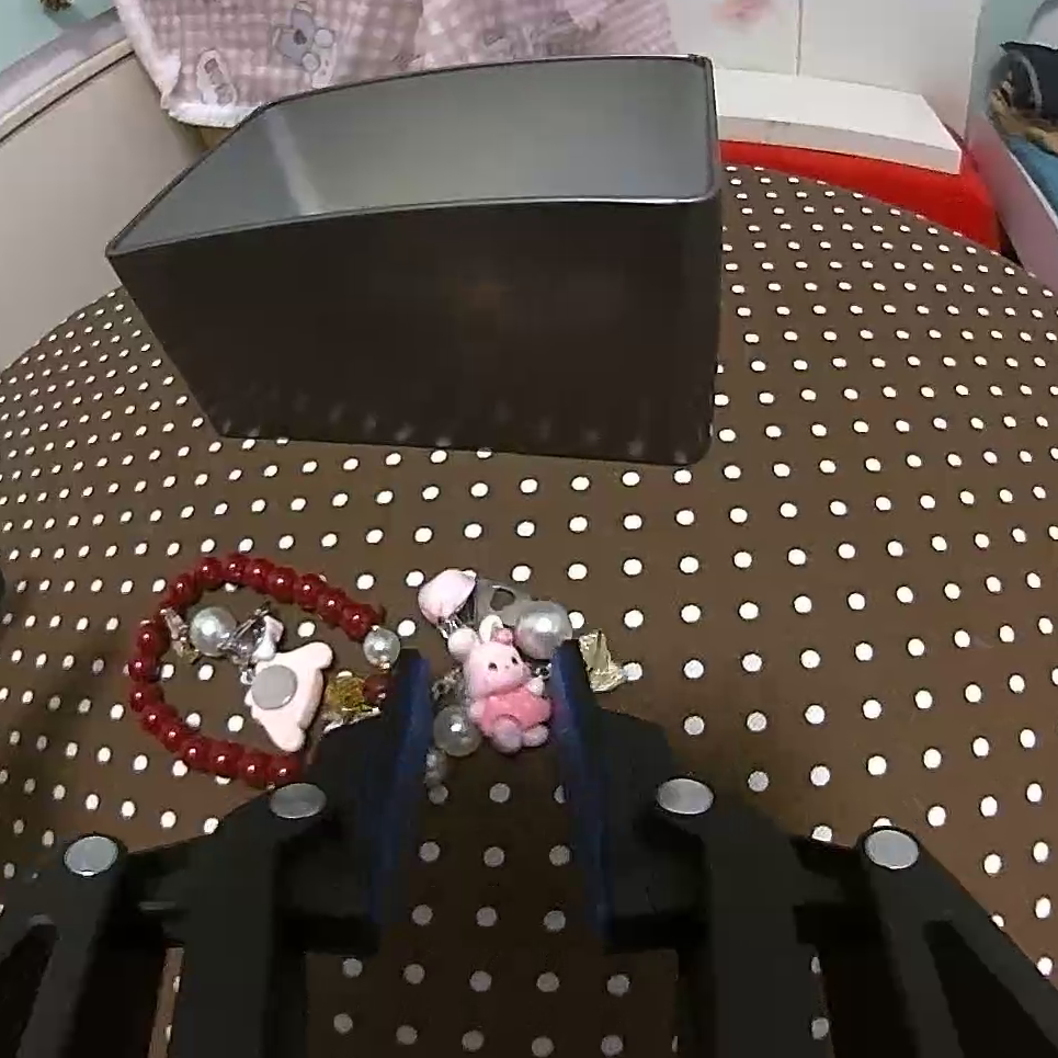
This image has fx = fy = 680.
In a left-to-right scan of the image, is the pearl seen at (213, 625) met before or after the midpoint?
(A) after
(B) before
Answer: B
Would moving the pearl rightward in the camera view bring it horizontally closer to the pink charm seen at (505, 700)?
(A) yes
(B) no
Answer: A
